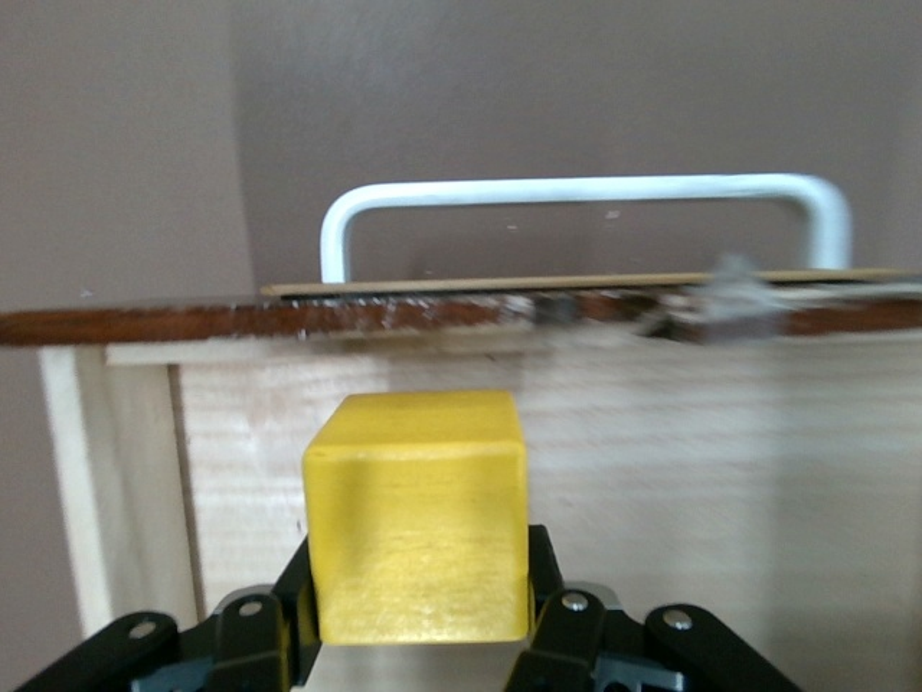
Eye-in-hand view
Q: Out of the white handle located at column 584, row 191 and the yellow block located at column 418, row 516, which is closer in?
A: The yellow block.
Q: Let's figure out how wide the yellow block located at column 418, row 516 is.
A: 5 cm.
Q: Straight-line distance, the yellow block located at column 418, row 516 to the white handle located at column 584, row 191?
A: 11 cm.
